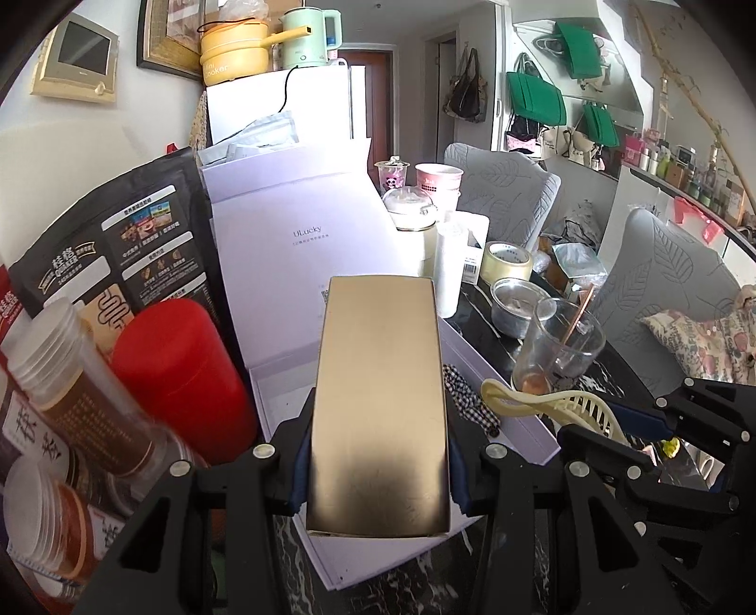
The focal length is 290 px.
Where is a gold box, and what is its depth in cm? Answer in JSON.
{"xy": [379, 466], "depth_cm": 8.3}
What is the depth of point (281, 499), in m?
0.06
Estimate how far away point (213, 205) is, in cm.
31.5
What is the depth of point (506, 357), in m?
0.36
